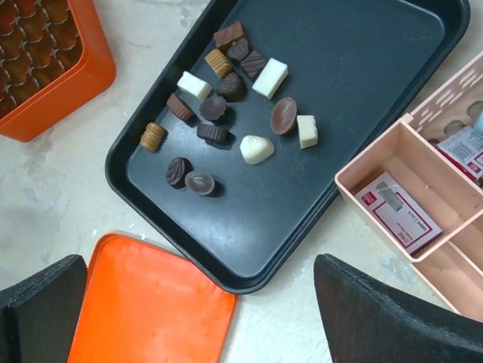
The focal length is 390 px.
If each half of the frame held a separate inventory, which half's inventory, right or left, would be missing the black tray @ <363, 48>?
=> Left.
To bring the black tray @ <363, 48> to the middle of the view, should the viewport pan left or right?
=> Right.
